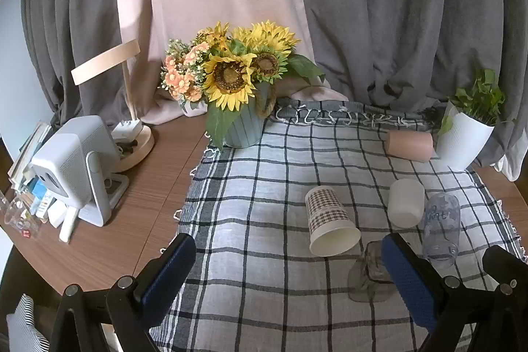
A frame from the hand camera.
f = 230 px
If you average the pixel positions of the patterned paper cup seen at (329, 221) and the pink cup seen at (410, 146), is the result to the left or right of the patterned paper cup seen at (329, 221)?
right
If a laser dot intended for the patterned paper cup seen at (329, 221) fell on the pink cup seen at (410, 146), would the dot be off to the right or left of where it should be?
right
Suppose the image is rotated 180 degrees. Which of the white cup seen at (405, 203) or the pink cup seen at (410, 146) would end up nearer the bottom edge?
the pink cup
